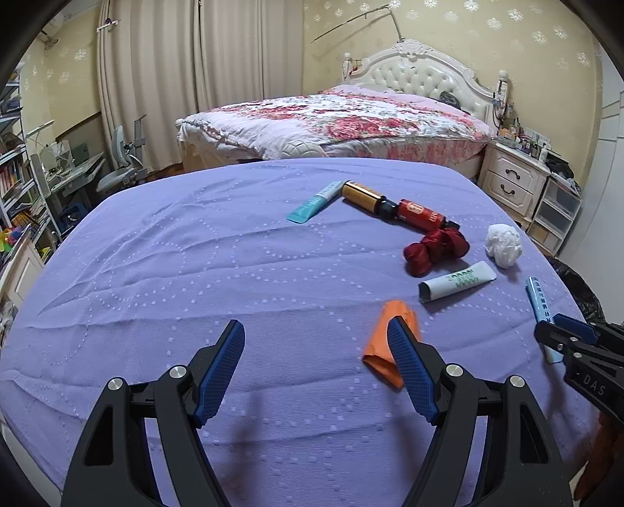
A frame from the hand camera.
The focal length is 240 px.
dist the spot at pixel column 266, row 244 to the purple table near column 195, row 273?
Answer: Close to 7.2 cm.
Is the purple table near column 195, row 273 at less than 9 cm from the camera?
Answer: No.
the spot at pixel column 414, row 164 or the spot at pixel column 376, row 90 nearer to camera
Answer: Closer: the spot at pixel column 414, row 164
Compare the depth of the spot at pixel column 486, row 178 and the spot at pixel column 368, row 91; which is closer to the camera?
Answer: Going with the spot at pixel column 486, row 178.
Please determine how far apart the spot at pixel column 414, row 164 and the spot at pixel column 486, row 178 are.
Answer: Around 152.5 cm.
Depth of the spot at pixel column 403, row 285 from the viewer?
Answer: The spot at pixel column 403, row 285 sits about 18.3 cm away.
